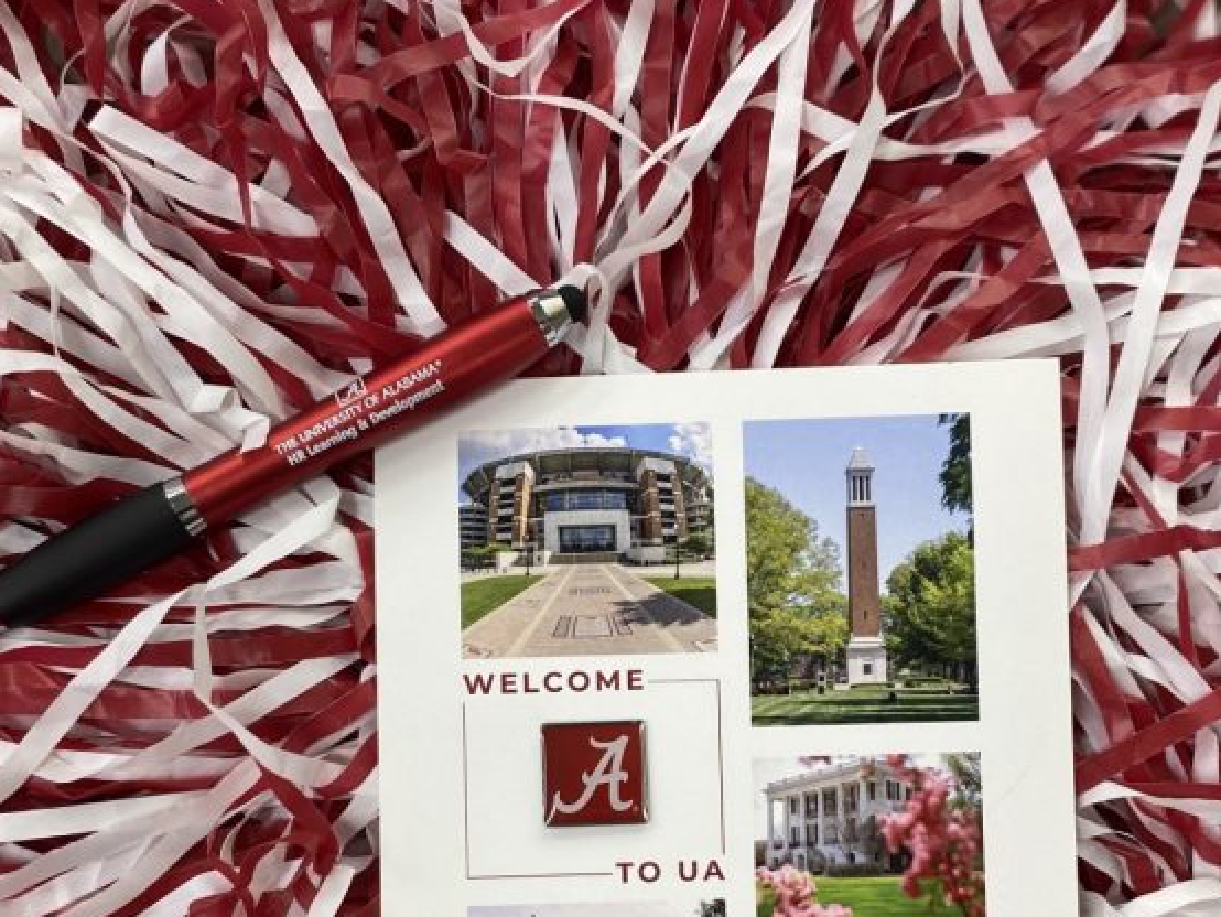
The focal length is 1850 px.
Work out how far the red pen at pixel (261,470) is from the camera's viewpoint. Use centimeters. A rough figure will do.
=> ~34 cm.
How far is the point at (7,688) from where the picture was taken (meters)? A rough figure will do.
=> ~0.34 m.
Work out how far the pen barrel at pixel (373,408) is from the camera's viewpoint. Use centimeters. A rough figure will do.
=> ~34 cm.
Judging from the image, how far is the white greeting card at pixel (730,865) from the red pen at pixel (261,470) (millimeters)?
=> ~114 mm.
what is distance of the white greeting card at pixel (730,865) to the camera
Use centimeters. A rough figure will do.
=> ~35 cm.
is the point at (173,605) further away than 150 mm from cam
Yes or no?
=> Yes.
